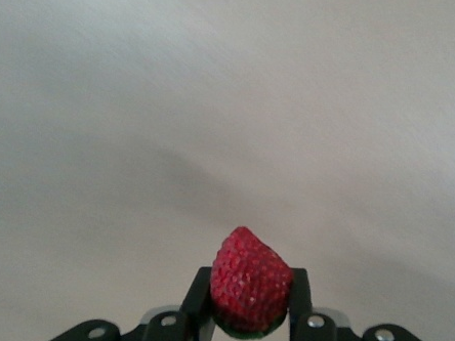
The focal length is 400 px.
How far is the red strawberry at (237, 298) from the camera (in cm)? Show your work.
Actual size ≈ 3.1 cm
Endpoints: (217, 322), (276, 254)
Size in the image = sqrt((276 - 217)^2 + (322 - 254)^2) = 90 px
Distance = focal length * actual size / size in the image = 400 * 3.1 / 90 = 13.8 cm
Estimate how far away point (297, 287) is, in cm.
14.3
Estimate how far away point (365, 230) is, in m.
0.236
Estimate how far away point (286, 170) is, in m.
0.238
